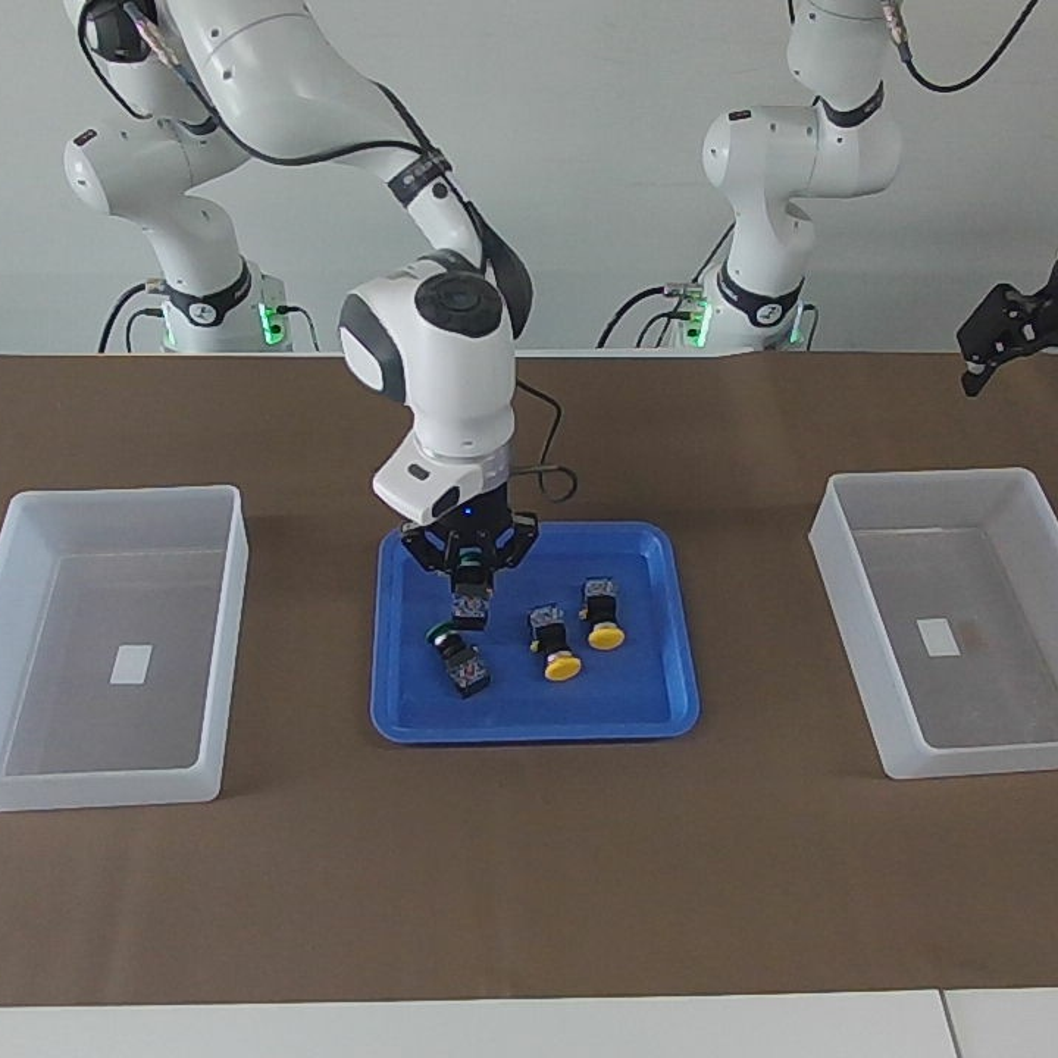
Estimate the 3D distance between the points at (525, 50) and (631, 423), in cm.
78.2
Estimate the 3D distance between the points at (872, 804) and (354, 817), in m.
0.506
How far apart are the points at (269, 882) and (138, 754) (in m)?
0.191
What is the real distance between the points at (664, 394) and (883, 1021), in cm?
75.3
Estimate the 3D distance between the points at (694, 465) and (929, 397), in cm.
35.1
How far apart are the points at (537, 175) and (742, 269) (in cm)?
61.0
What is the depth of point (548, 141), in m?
1.680
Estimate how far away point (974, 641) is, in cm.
99.5
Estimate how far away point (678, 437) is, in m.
1.169
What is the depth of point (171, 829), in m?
0.858
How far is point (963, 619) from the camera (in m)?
1.009
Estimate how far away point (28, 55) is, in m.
1.498
